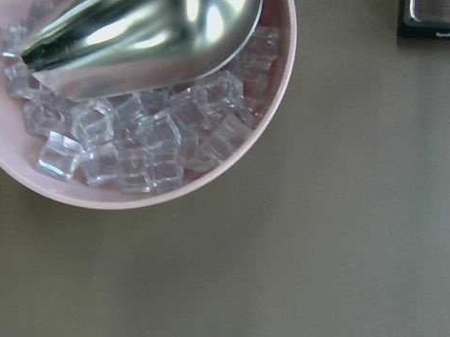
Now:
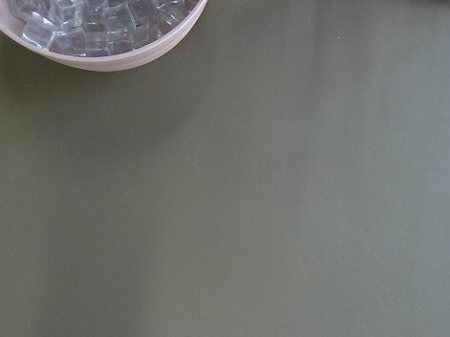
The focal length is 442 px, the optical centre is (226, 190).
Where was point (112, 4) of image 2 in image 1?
[150, 111]
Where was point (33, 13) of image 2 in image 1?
[51, 133]
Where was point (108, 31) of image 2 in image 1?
[146, 146]
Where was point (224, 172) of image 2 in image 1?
[303, 315]
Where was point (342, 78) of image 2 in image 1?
out of view
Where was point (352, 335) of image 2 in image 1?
out of view
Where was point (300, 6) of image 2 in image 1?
[397, 83]
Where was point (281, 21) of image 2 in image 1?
[372, 105]
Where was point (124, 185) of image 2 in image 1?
[174, 334]
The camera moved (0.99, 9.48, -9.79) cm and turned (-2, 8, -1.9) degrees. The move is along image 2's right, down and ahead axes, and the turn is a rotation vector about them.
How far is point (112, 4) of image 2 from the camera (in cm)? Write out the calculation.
Same point in image 1: (150, 111)
Lens distortion: small
With the camera's turn undone = (150, 111) rotated by (2, -8, 1.9) degrees = (87, 88)
Parallax in y = 88 - 4 = 84 px
Pixels from centre = 88 - 190 = -102 px
Depth = (focal length · move down - pixels from centre · move ahead) / parallax = (442 · 9.48 - (-102) · (-9.79)) / 84 = (4190.16 - 998.58) / 84 = 3191.58 / 84 = 38.0 cm
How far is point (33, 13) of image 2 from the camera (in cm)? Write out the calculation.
Same point in image 1: (51, 133)
Lens distortion: small
With the camera's turn undone = (51, 133) rotated by (2, -8, 1.9) degrees = (-24, 105)
Parallax in y = 105 - 13 = 92 px
Pixels from centre = 105 - 190 = -85 px
Depth = (focal length · move down - pixels from centre · move ahead) / parallax = (442 · 9.48 - (-85) · (-9.79)) / 92 = (4190.16 - 832.15) / 92 = 3358.01 / 92 = 36.5 cm
